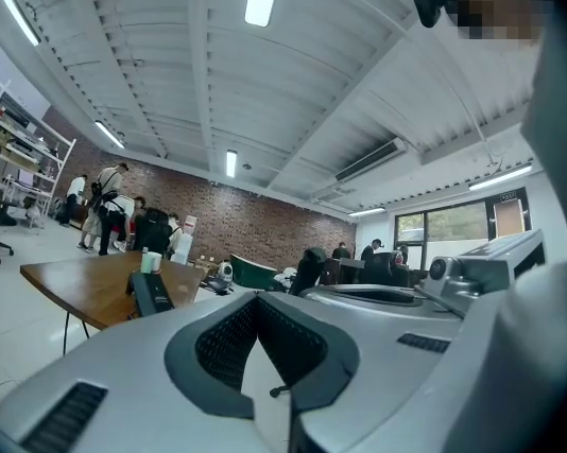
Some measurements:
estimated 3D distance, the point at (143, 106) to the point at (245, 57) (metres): 2.17
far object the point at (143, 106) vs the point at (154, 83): point at (143, 106)
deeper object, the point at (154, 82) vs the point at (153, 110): point at (153, 110)
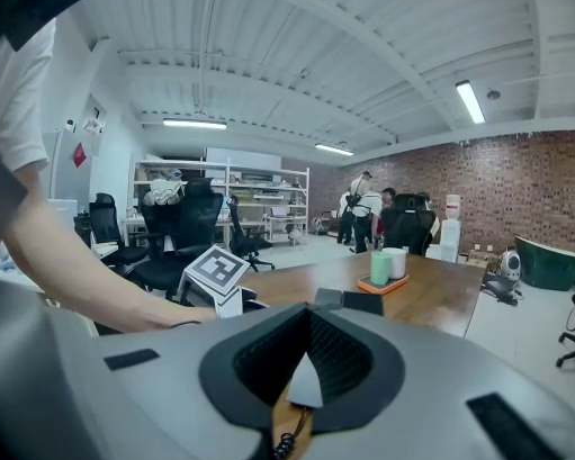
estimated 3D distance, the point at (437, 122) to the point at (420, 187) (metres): 1.54
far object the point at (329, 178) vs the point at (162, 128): point at (329, 178)
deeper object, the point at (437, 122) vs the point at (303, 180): point at (303, 180)
